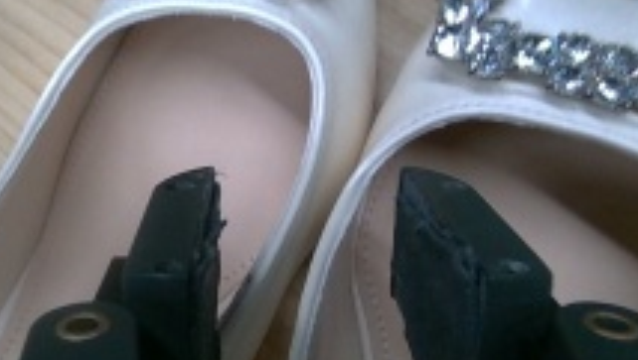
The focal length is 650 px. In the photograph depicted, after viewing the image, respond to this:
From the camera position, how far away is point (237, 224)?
160 millimetres

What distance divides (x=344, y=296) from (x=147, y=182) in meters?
0.063

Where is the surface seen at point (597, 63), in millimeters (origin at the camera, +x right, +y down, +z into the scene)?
(46, -19, 113)

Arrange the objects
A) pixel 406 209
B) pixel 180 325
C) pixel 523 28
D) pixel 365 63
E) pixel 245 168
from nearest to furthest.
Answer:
pixel 180 325 < pixel 406 209 < pixel 523 28 < pixel 365 63 < pixel 245 168

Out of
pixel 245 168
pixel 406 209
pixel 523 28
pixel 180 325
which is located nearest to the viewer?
pixel 180 325

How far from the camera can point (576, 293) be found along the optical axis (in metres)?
0.147

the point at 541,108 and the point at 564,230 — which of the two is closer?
the point at 541,108

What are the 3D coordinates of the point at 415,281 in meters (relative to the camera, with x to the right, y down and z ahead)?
(0.013, 0.014, 0.092)

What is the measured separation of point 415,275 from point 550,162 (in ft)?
0.246

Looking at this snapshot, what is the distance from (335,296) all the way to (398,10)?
80 millimetres

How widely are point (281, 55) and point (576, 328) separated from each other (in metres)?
0.113

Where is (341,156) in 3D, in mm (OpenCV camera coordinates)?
(4, -5, 126)

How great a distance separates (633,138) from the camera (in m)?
0.110

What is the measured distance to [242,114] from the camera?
0.548ft

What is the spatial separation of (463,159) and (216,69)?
67 mm

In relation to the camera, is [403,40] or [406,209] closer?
[406,209]

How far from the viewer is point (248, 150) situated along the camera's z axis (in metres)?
0.165

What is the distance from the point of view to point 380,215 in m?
0.152

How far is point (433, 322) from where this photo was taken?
0.086 metres

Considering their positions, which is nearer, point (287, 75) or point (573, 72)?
point (573, 72)

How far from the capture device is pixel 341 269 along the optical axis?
127 mm

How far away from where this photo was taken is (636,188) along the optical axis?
0.487 ft

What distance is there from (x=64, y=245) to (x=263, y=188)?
2.18 inches
